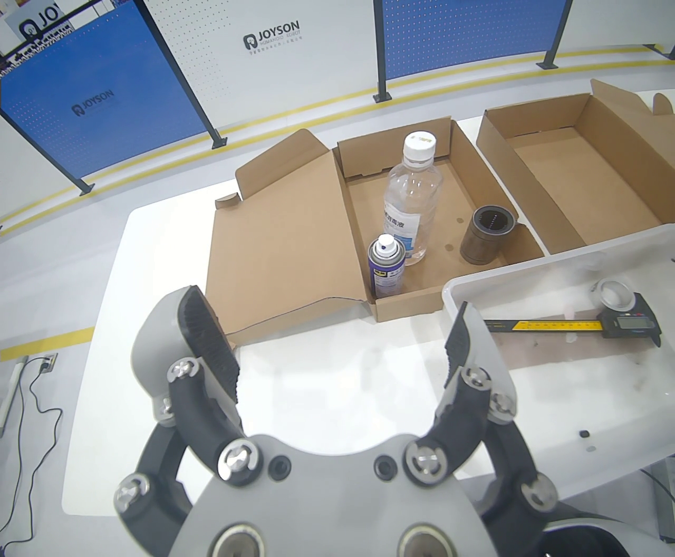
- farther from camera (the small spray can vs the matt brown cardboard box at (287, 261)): matt brown cardboard box
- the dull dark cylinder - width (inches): 1.9
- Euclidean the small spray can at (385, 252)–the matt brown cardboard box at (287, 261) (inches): 6.4
